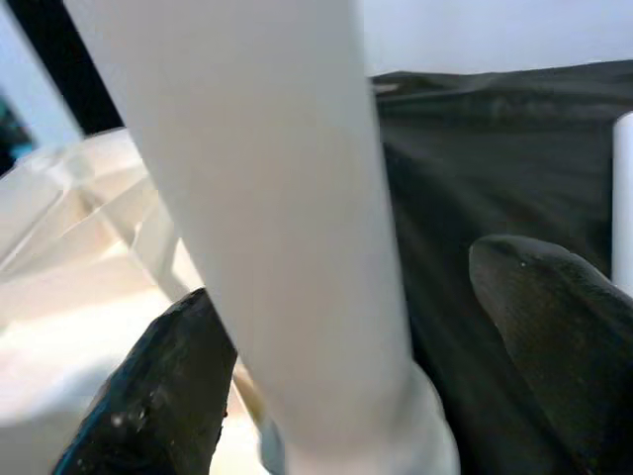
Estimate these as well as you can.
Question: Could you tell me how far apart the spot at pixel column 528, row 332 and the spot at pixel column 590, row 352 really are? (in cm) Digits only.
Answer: 1.4

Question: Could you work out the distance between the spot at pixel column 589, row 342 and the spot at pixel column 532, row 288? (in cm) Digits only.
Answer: 1.4

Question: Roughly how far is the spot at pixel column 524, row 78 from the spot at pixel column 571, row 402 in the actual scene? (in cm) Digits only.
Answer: 46.9

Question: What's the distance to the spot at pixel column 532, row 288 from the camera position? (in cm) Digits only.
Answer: 7.6

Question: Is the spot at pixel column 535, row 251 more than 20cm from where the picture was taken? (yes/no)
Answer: no

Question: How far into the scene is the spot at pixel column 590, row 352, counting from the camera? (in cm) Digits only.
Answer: 6.3

